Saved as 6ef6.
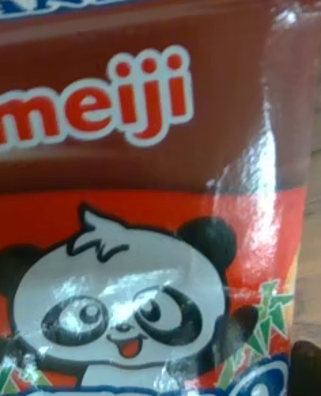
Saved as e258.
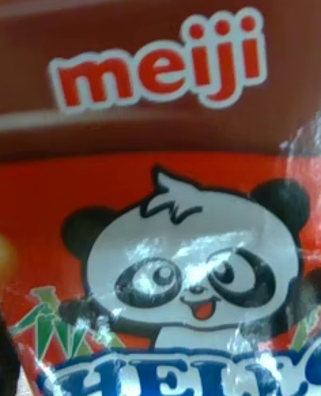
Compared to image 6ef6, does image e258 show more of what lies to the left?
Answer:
yes
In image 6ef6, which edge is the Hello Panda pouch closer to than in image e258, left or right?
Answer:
left
